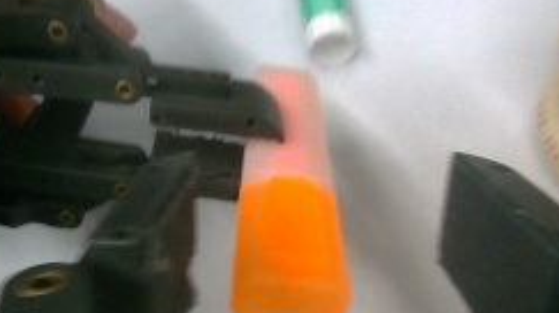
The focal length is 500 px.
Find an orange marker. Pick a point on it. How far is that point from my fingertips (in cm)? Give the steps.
Where the fingertips would meet: pixel (310, 194), depth ≈ 11.2 cm
Orange marker: pixel (291, 293), depth ≈ 11.1 cm
Forward = object depth − fingertip depth = 11.1 − 11.2 = -0.1 cm
Right of the fingertips ≈ -0.4 cm
Down from the fingertips ≈ 2.2 cm
Total distance = √(forward² + right² + down²) = √((-0.1)² + (-0.4)² + 2.2²) = 2.2 cm
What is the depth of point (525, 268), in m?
0.07
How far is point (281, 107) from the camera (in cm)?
16.6
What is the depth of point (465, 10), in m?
0.26
